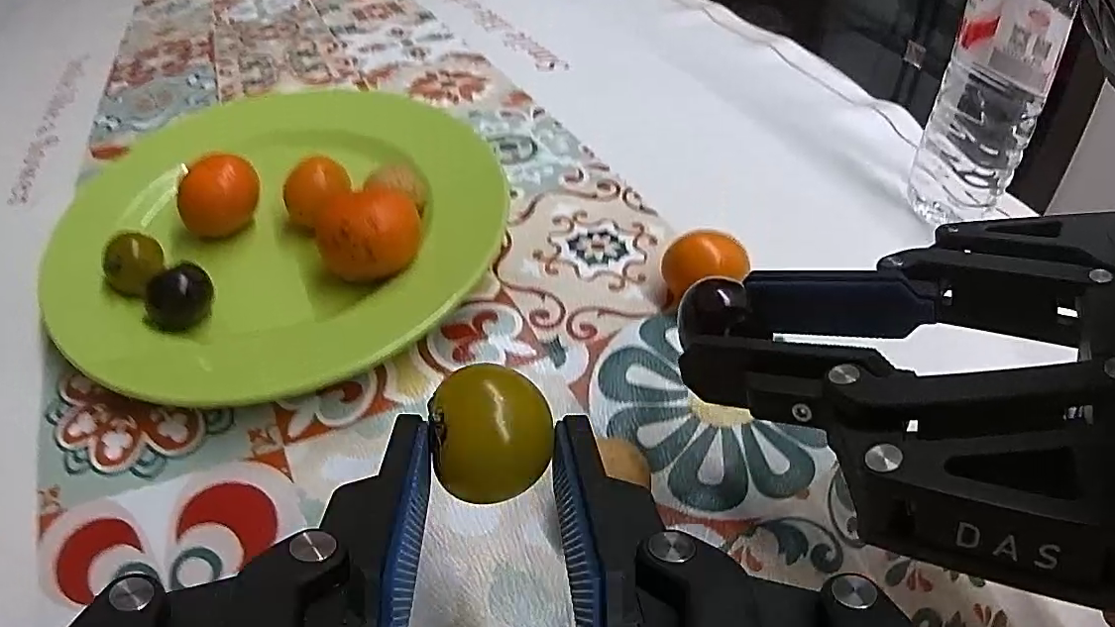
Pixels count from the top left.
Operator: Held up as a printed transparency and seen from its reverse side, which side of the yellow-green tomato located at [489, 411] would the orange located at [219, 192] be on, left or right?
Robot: right
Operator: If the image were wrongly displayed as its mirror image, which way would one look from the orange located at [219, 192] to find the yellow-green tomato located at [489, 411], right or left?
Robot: left
